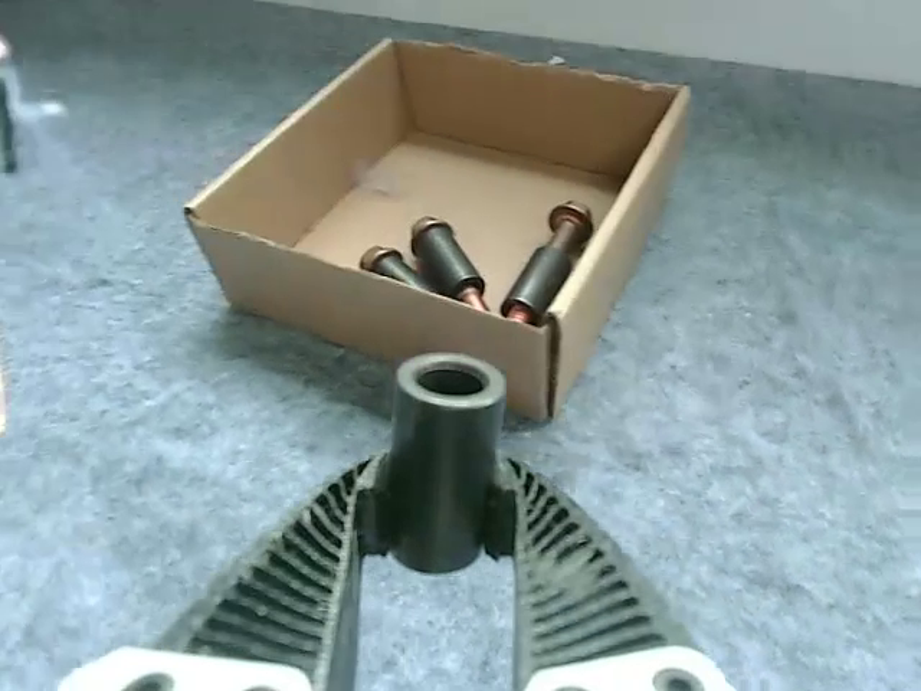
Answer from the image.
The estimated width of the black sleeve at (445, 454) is 0.7 in.
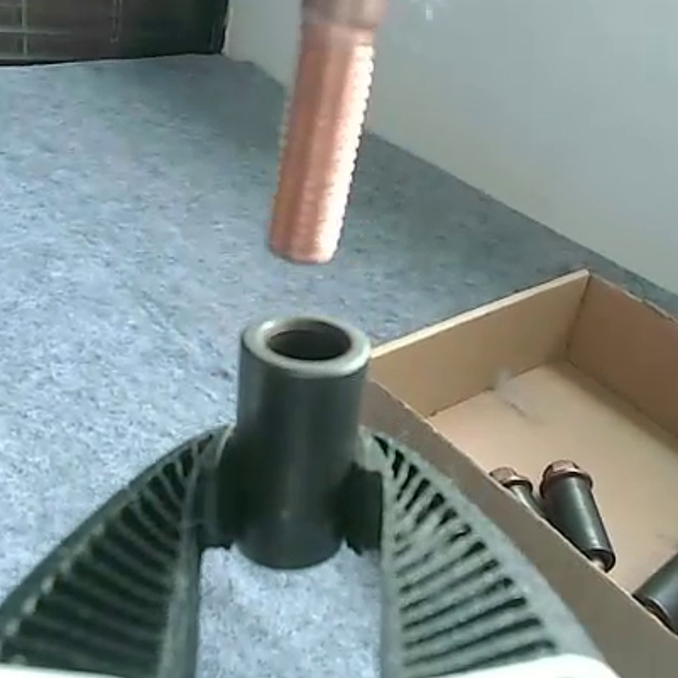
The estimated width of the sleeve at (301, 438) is 0.7 in.
